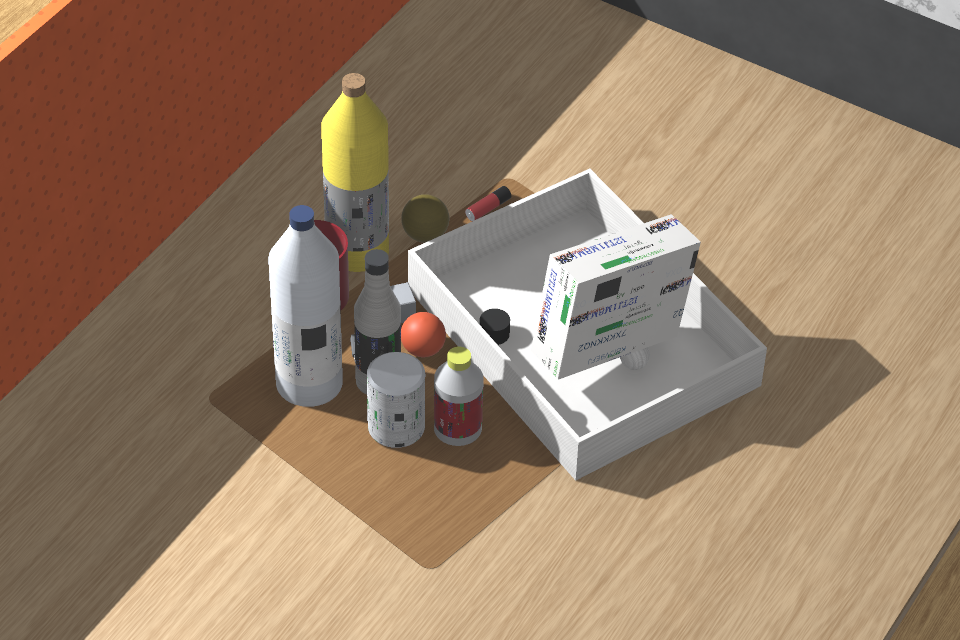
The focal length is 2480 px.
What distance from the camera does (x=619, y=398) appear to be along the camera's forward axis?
3261 millimetres

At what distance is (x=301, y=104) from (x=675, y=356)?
813mm

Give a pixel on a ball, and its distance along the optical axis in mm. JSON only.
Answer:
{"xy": [425, 218], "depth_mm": 3405}

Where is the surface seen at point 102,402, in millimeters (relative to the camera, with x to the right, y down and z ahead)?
(-493, 108, 3243)

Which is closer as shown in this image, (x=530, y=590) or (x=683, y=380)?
(x=530, y=590)

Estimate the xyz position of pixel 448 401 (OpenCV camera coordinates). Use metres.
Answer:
(-0.040, 0.103, 3.144)

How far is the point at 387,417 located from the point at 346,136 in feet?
1.240

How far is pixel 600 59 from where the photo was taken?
3.726 m

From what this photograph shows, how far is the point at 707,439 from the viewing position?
3221mm

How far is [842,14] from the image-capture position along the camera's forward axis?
3569mm

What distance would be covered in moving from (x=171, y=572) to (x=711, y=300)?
801 mm

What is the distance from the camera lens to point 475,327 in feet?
10.648

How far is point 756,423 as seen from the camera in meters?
3.241

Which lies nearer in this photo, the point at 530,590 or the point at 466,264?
the point at 530,590

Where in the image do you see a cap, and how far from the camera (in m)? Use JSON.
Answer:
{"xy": [496, 324], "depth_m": 3.308}

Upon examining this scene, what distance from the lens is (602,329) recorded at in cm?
318.6

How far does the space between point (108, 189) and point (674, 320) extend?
0.796 m

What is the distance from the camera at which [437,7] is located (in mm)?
3800

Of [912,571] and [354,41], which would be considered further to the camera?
[354,41]
